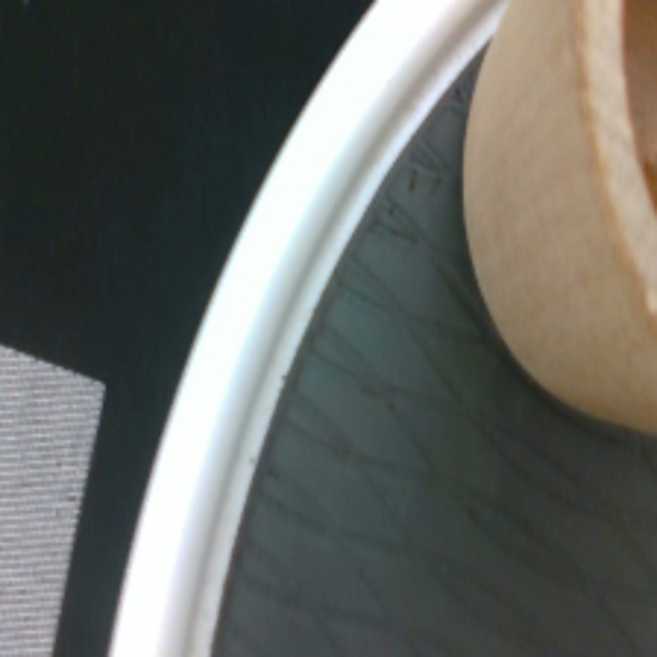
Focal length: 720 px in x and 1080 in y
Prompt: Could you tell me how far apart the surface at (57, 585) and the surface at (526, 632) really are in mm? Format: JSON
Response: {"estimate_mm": 232}

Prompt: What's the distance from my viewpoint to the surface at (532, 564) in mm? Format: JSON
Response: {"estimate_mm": 138}

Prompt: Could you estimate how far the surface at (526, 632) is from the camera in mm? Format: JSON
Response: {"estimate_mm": 137}

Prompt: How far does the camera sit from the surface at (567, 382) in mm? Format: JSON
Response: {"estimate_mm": 112}

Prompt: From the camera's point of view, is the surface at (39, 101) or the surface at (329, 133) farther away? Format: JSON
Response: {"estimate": "surface at (39, 101)"}

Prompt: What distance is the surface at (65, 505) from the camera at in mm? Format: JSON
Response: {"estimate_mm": 310}

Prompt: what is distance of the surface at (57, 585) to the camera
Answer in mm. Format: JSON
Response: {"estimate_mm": 307}

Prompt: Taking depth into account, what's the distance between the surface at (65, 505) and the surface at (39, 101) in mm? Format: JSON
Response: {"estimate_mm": 121}

